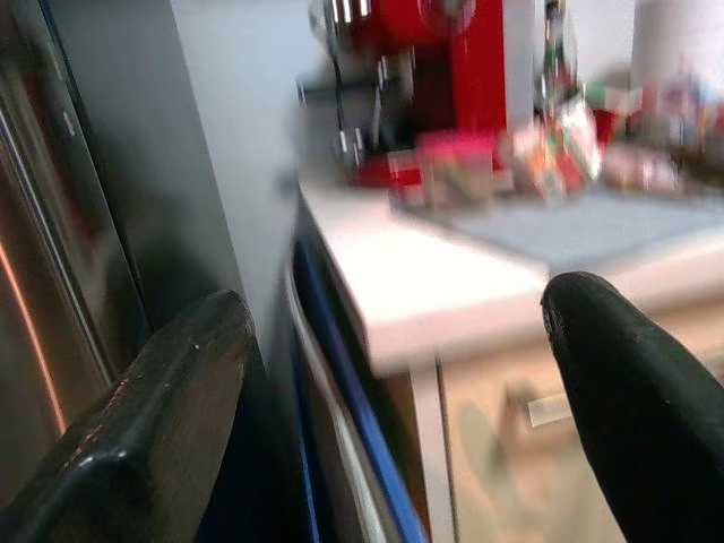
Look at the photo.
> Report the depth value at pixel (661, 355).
0.067 m
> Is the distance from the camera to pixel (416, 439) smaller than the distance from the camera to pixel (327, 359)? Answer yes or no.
yes
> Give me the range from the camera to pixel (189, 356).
0.072 m
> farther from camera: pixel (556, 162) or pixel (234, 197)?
pixel (234, 197)
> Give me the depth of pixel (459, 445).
0.309 m
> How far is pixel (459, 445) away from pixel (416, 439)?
0.030 m
